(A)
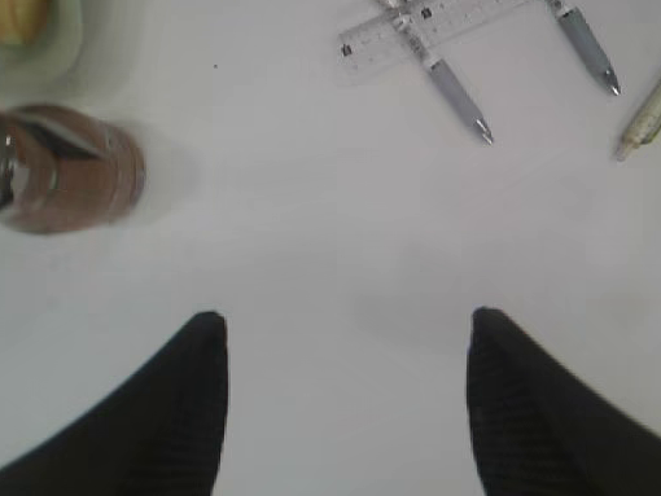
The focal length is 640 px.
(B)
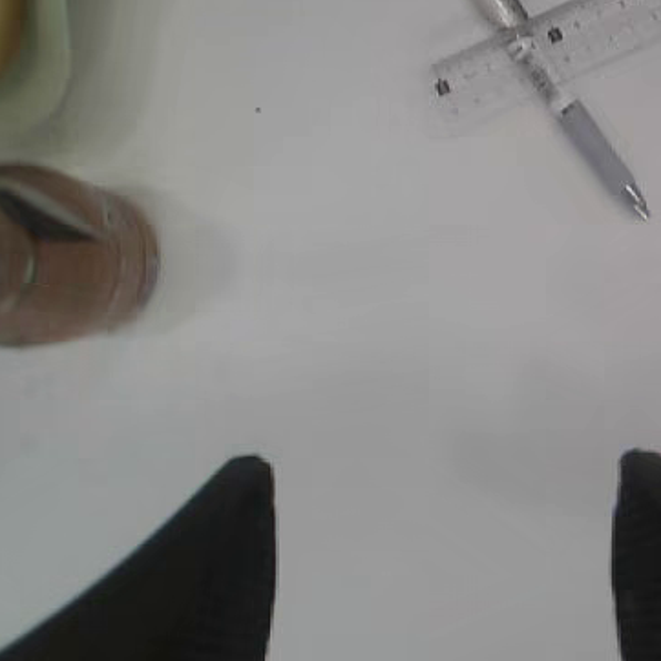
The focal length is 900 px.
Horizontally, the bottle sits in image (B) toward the left.
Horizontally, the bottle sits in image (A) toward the left.
